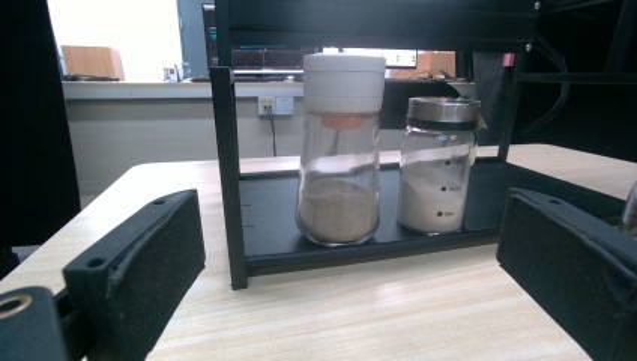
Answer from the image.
Prompt: What's the straight distance from the steel-lidded jar at x=437, y=164 over to the surface at x=298, y=56 in cm? Round it. Format: JSON
Response: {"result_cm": 195}

Prompt: What's the straight distance from the surface at x=320, y=42 over to the surface at x=179, y=324 in cm? Round it. Format: JSON
Response: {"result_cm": 34}

Prompt: What's the straight distance from the surface at x=425, y=160 over to the surface at x=229, y=179 in cm? Round it. Format: JSON
Response: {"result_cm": 18}

Prompt: What's the straight distance from the surface at x=579, y=330 over to the surface at x=236, y=218 in cm? Round it. Format: JSON
Response: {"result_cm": 21}

Prompt: Estimate how far from the lens the surface at x=579, y=330 is. Use cm. Round it. Format: JSON
Response: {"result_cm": 7}

Prompt: Need the closer of the steel-lidded jar at x=437, y=164 and the surface at x=179, y=324 to the camera. Format: JSON
Response: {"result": "surface at x=179, y=324"}

